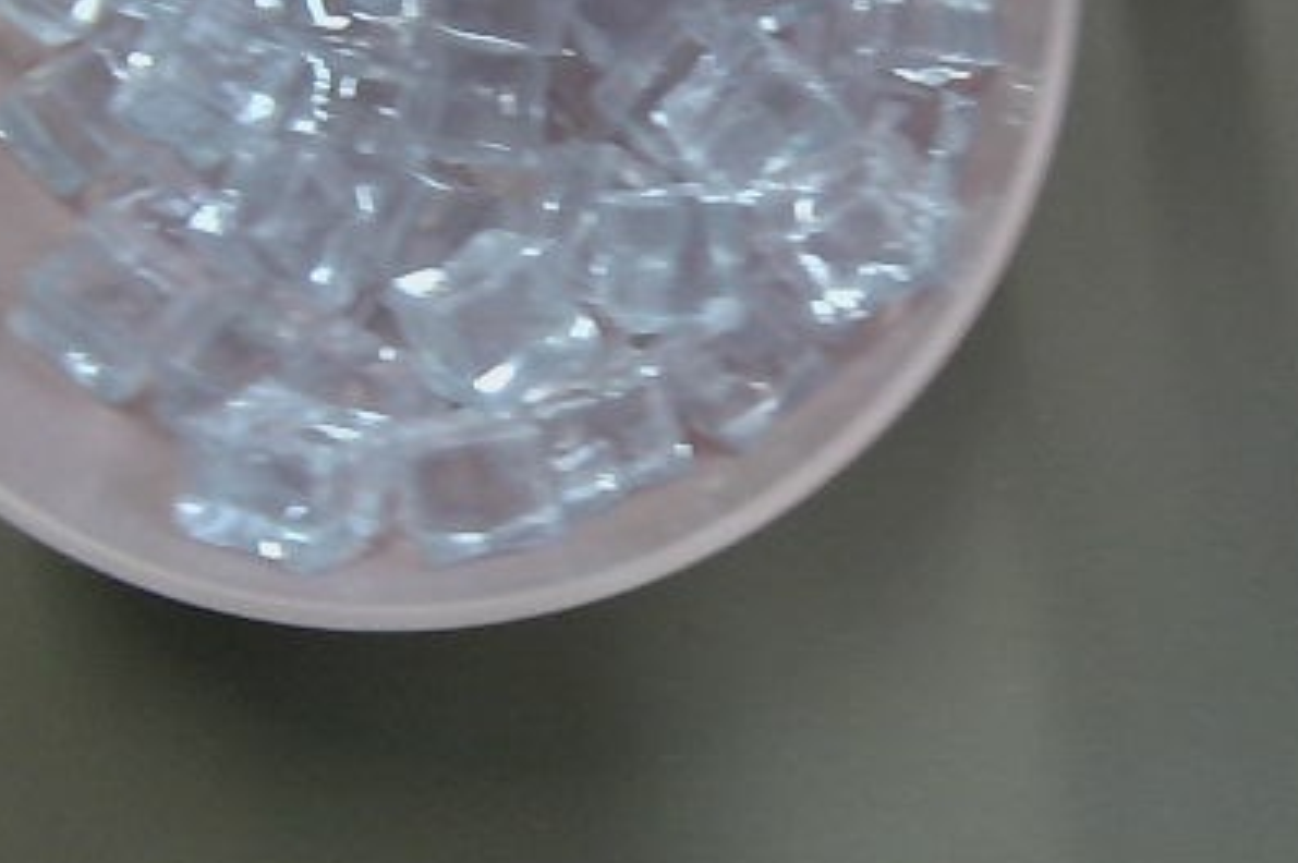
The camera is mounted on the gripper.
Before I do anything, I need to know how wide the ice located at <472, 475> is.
about 25 mm
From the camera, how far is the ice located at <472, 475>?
about 247 mm
